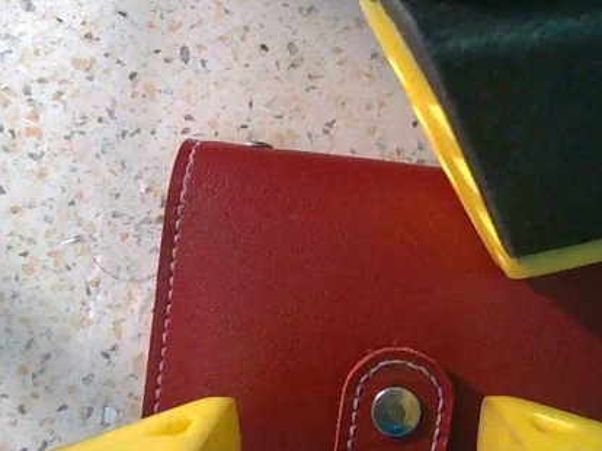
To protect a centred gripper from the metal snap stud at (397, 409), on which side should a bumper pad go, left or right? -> right
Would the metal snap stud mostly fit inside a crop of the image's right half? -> yes
